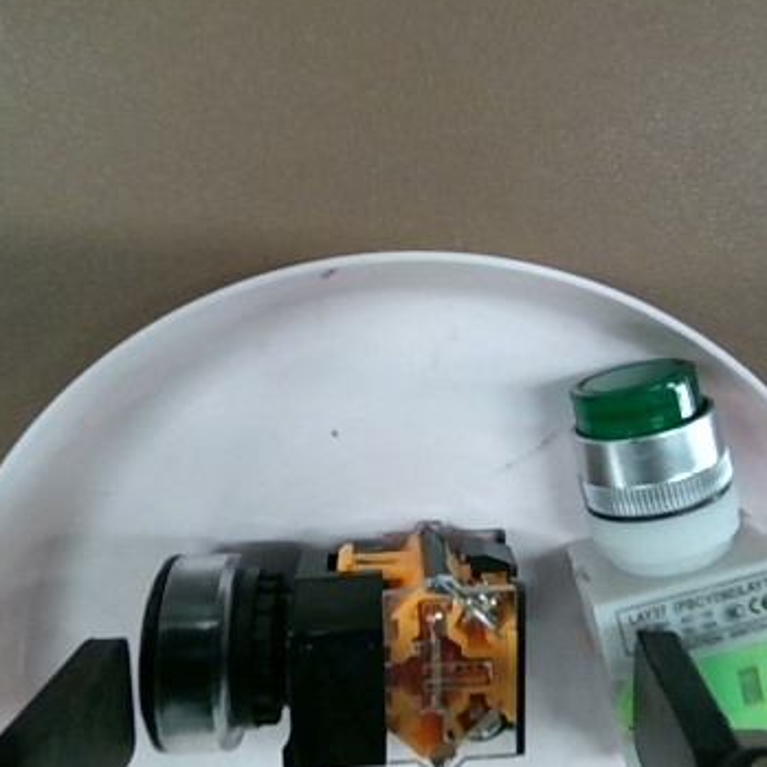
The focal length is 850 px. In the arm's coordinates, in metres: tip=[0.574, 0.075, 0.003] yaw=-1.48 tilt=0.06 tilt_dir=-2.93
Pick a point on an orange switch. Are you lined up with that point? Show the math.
Orange switch: at (392, 653)
Where the gripper would land: (388, 654)
Gap right in the image: about 0.001 m
Gap up in the image: about 0.008 m
Image right, in the arm's axes = (cos(yaw), sin(yaw)) = (cos(-1.48), sin(-1.48)) = (0.091, -0.996)
Image up, in the arm's axes = (-sin(yaw), cos(yaw)) = (0.996, 0.091)
Move = gap right * image right + gap up * image up = 0.001 * (0.091, -0.996) + 0.008 * (0.996, 0.091) = (0.008, 0.000) m
Target = tip + move = (0.574, 0.075) + (0.008, 0.000) = (0.582, 0.075) m
Distance to move = sqrt(0.008^2 + 0.000^2) = 0.008 m
Lined up (within 0.02 m)? 0.008 < 0.02, so yes
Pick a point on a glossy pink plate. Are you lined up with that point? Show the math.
Glossy pink plate: at (392, 346)
Where the gripper would land: (388, 654)
Gap right in the image: about 0.001 m
Gap up in the image: about 0.059 m
Image right, in the arm's axes = (cos(yaw), sin(yaw)) = (cos(-1.48), sin(-1.48)) = (0.091, -0.996)
Image up, in the arm's axes = (-sin(yaw), cos(yaw)) = (0.996, 0.091)
Move = gap right * image right + gap up * image up = 0.001 * (0.091, -0.996) + 0.059 * (0.996, 0.091) = (0.059, 0.004) m
Target = tip + move = (0.574, 0.075) + (0.059, 0.004) = (0.633, 0.079) m
Distance to move = sqrt(0.059^2 + 0.004^2) = 0.059 m
Lined up (within 0.02 m)? 0.059 >= 0.02, so no
